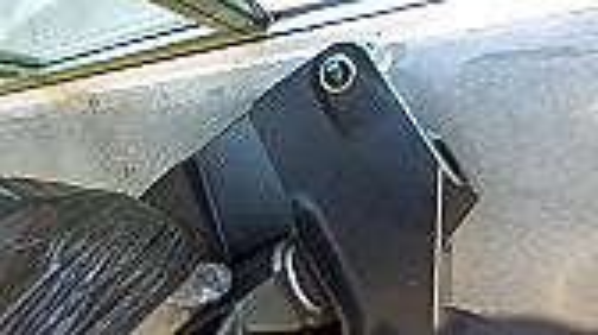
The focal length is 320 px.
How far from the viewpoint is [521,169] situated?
0.641 m

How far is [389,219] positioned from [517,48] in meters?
0.458

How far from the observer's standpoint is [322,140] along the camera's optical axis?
19.81 inches

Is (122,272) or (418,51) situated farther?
(418,51)

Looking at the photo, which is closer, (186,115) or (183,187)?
(183,187)

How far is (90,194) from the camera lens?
41.6cm

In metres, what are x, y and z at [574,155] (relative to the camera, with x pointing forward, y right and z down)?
(0.603, 0.519, -0.023)

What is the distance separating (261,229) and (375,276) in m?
0.214

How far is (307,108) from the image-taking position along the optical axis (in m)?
0.516

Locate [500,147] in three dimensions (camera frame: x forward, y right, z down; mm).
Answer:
(659, 413, -40)

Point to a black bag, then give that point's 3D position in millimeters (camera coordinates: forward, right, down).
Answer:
[80,258], at (354, -240, 101)

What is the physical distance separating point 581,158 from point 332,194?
492mm

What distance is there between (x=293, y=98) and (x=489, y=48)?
1.383ft

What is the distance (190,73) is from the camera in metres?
0.941

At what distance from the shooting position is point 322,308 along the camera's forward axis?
46.7 cm

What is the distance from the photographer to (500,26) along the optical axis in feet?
2.061

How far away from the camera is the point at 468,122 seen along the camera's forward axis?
67.2cm
